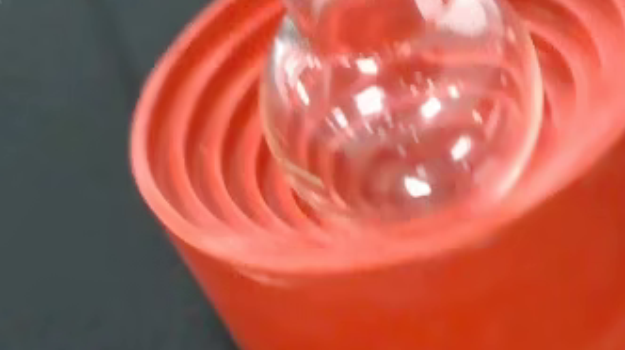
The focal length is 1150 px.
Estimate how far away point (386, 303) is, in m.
0.172
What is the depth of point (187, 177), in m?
0.198
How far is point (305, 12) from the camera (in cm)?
18.3
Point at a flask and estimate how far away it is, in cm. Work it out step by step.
Location: (401, 85)
Endpoints: (280, 29), (502, 0)
Span in the image = sqrt((502 - 280)^2 + (29 - 0)^2) = 224 px
Real span ≈ 3.7 cm
Depth = focal length * real span / span in the image = 1150 * 3.7 / 224 = 19.0 cm
